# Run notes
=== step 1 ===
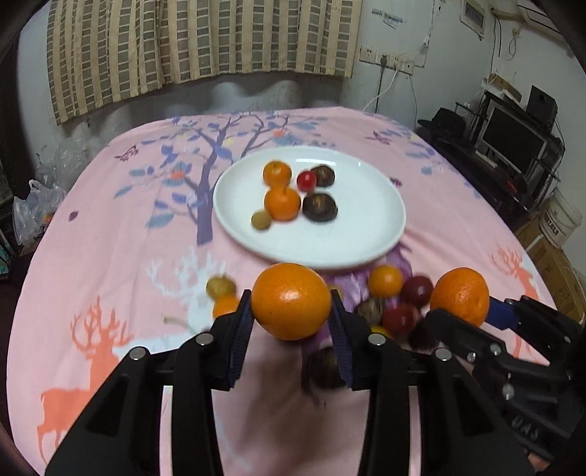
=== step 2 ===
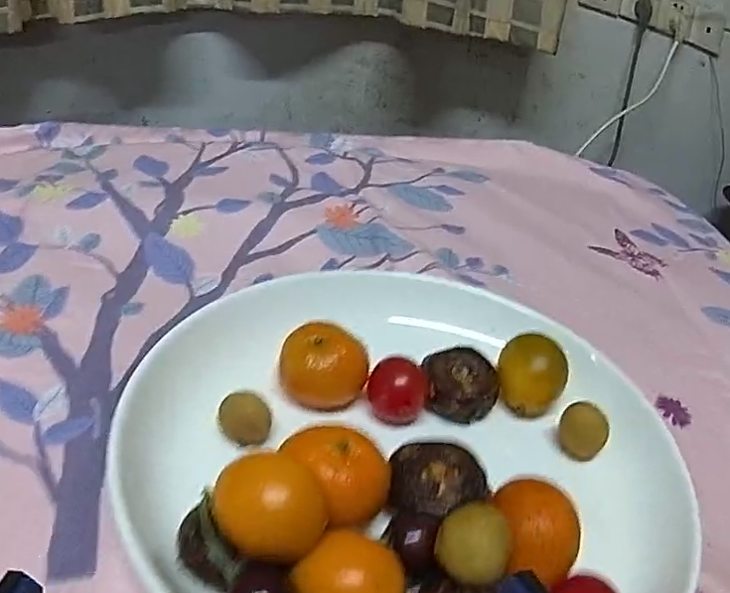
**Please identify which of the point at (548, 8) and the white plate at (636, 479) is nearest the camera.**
white plate at (636, 479)

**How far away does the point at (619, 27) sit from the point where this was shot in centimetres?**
99.0

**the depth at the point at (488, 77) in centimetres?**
102.2

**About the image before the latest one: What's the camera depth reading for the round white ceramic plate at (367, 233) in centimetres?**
28.5

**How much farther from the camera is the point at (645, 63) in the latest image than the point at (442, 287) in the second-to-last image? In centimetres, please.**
91.4

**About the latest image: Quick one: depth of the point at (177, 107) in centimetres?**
95.4

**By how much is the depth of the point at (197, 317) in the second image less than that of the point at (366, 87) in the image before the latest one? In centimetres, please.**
64.1

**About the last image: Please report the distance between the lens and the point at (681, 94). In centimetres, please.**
106.5

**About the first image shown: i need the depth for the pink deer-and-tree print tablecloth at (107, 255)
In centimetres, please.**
22.7

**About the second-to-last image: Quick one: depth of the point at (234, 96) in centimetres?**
86.2

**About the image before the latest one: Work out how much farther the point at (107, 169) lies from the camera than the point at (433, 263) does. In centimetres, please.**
9.6

